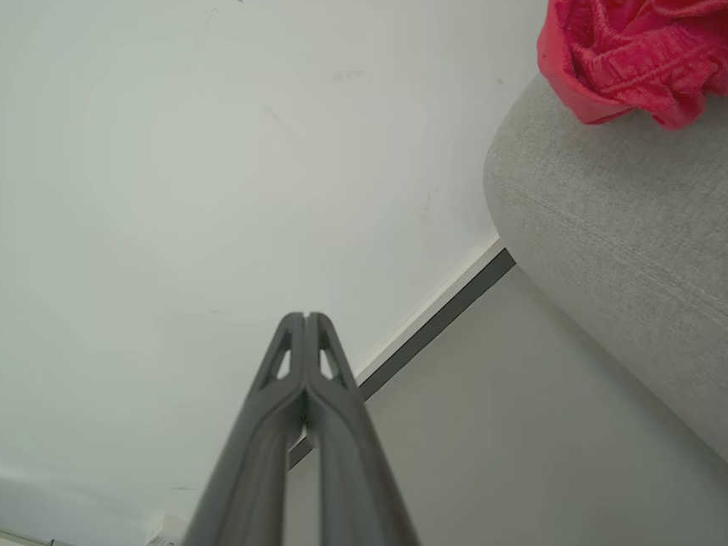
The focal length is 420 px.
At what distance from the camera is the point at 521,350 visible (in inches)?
25.56

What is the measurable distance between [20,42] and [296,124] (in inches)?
13.74

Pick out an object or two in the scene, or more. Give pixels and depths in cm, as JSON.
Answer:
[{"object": "seat", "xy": [683, 248], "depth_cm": 21.4}]

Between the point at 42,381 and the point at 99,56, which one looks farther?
the point at 42,381

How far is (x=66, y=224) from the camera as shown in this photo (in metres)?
0.56

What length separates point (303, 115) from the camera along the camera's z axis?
1.870 feet

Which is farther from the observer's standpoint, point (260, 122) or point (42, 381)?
point (42, 381)

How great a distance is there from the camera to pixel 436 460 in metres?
0.65

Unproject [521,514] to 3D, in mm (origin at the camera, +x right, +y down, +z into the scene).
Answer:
(195, 299, 513)

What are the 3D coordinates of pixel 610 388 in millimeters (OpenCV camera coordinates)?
(298, 141, 527)

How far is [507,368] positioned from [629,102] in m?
0.52

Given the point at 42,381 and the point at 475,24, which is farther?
the point at 42,381

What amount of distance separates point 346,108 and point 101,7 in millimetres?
320

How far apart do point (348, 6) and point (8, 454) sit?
3.394ft

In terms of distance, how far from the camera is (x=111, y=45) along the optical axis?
0.48 metres

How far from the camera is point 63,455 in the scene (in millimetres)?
769

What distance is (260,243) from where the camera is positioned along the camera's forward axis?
64.1 centimetres

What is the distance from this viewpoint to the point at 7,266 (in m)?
0.57
